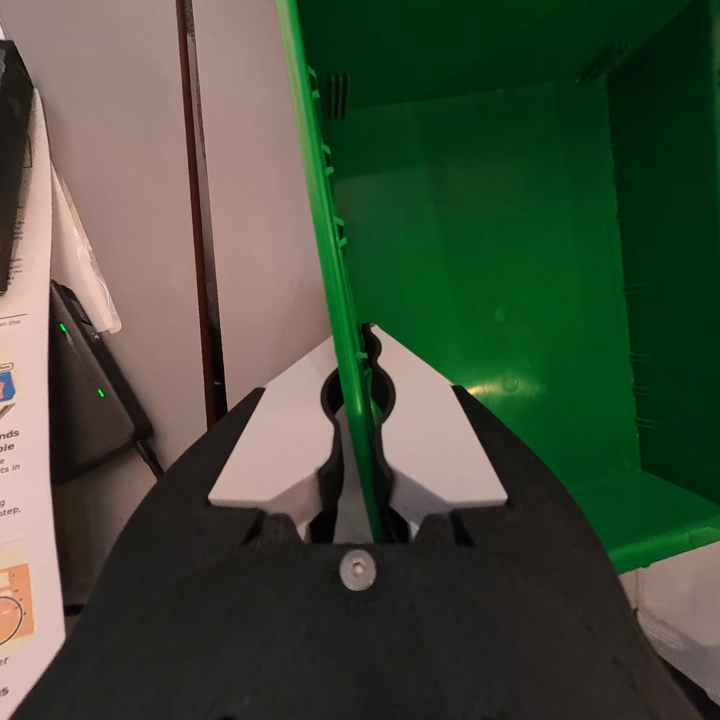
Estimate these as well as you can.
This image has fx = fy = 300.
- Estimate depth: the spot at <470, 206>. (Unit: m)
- The depth is 0.186 m.
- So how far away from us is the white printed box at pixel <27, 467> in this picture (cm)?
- Maybe 17.0 cm.
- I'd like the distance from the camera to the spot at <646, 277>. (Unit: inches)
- Approximately 7.4 in.
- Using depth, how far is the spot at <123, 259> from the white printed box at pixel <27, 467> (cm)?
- I get 15.4 cm.
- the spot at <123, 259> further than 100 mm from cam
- yes
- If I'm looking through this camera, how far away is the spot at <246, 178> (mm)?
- Looks like 273 mm.
